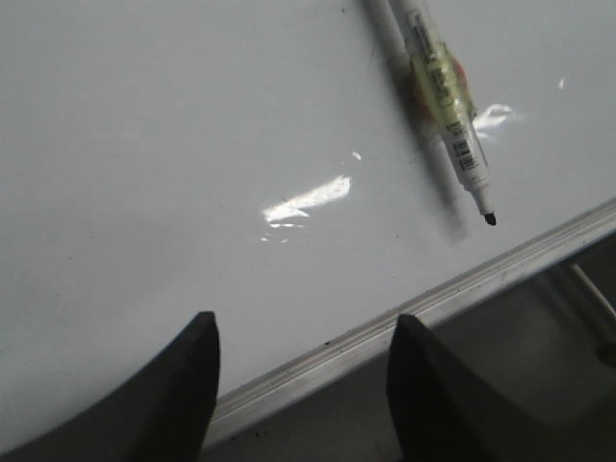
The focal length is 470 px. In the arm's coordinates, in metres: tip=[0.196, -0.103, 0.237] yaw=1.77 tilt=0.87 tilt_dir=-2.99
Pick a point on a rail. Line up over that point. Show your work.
Rail: at (423, 307)
Going straight down, the gripper lands at: (281, 410)
Gap right in the image ≈ 0.073 m
Gap up in the image ≈ 0.052 m
Image right, in the arm's axes = (cos(yaw), sin(yaw)) = (cos(1.77), sin(1.77)) = (-0.198, 0.980)
Image up, in the arm's axes = (-sin(yaw), cos(yaw)) = (-0.980, -0.198)
Move = gap right * image right + gap up * image up = 0.073 * (-0.198, 0.980) + 0.052 * (-0.980, -0.198) = (-0.065, 0.061) m
New position = tip + move = (0.196, -0.103) + (-0.065, 0.061) = (0.131, -0.042) m
Distance to move = sqrt((-0.065)^2 + 0.061^2) = 0.089 m
Lined up before moving (within 0.02 m)? 0.089 >= 0.02, so no
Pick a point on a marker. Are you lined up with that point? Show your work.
Marker: at (445, 107)
Going straight down, the gripper lands at: (281, 410)
Gap right in the image ≈ 0.066 m
Gap up in the image ≈ 0.120 m
Image right, in the arm's axes = (cos(yaw), sin(yaw)) = (cos(1.77), sin(1.77)) = (-0.198, 0.980)
Image up, in the arm's axes = (-sin(yaw), cos(yaw)) = (-0.980, -0.198)
Move = gap right * image right + gap up * image up = 0.066 * (-0.198, 0.980) + 0.120 * (-0.980, -0.198) = (-0.131, 0.041) m
New position = tip + move = (0.196, -0.103) + (-0.131, 0.041) = (0.065, -0.062) m
Distance to move = sqrt((-0.131)^2 + 0.041^2) = 0.137 m
Lined up (within 0.02 m)? 0.137 >= 0.02, so no
